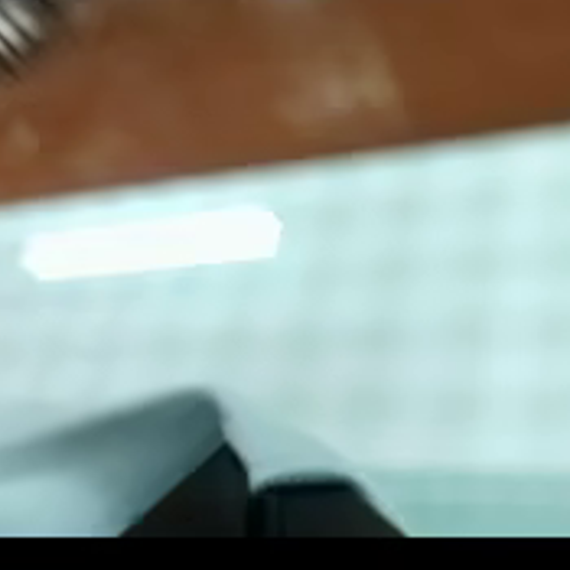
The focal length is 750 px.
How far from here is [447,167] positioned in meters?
0.791

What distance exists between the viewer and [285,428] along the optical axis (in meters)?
0.705

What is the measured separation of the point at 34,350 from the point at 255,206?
31.8 cm

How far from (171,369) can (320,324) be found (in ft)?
0.563

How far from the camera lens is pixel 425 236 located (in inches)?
29.90

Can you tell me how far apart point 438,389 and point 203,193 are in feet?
1.299

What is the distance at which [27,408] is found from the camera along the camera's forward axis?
0.842 meters

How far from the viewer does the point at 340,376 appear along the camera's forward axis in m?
0.713

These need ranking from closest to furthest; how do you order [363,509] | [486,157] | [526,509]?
1. [363,509]
2. [526,509]
3. [486,157]

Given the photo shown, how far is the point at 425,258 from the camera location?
746 millimetres

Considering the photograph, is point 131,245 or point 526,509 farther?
point 131,245

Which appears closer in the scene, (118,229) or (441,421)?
(441,421)

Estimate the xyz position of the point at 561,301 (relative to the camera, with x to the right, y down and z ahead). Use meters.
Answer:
(0.244, 0.015, 0.670)

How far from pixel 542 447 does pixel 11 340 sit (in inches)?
24.70

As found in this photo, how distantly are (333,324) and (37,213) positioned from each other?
19.44 inches

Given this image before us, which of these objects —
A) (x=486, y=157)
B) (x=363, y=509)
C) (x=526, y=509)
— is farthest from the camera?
(x=486, y=157)

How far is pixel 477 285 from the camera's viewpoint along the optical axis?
0.709m

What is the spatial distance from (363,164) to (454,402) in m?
0.303

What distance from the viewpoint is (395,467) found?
0.645 metres

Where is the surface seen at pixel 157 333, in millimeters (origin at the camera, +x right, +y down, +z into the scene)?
(-142, 55, 827)

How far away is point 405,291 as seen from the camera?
0.735 meters

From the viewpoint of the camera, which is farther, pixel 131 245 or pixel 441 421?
pixel 131 245

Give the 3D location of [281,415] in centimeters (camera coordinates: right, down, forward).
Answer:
(-0.3, 12.5, 71.5)
